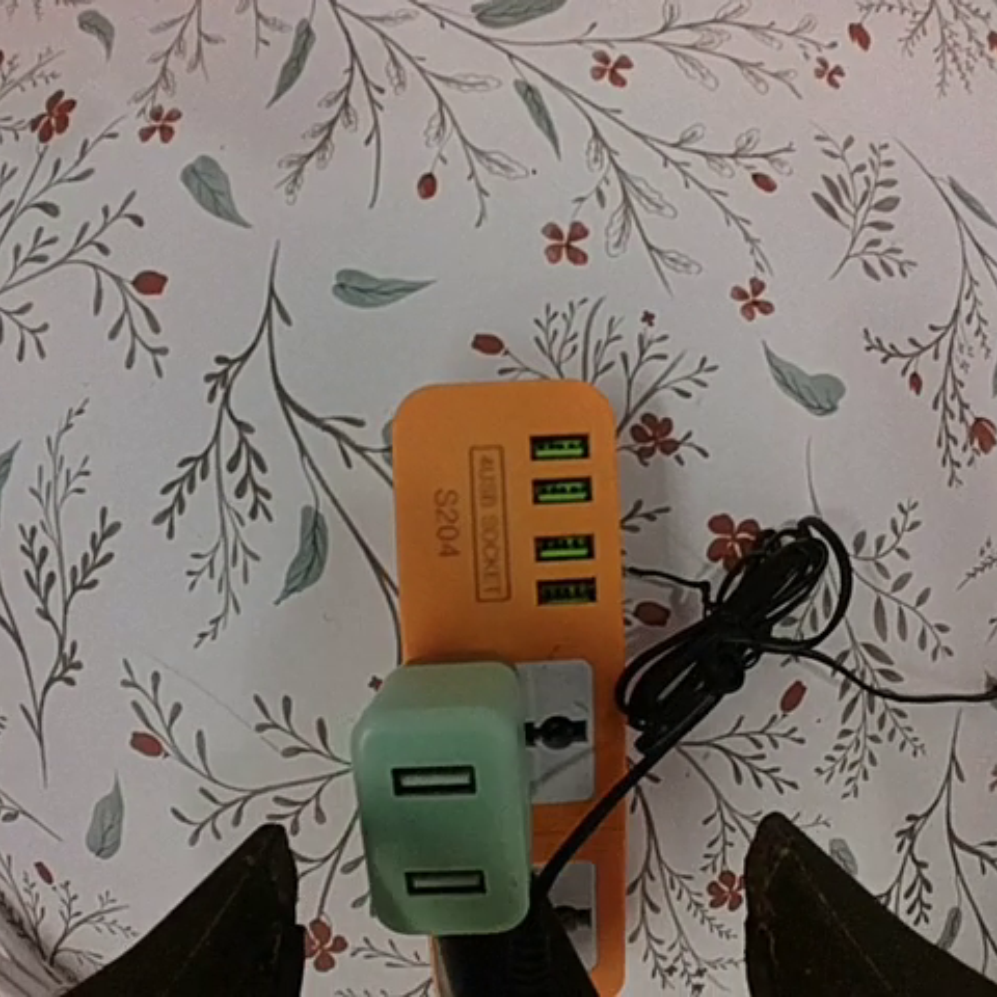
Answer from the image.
Operator: Considering only straight-line distance, is the pale green USB adapter within 0.05 m of the gripper's fingertips?
Robot: yep
Operator: Should the pale green USB adapter go down or up in the frame in order to reach the orange power strip?
Robot: up
Operator: Relative to where the orange power strip is, is the pale green USB adapter closer to the lens or farther from it?
Robot: closer
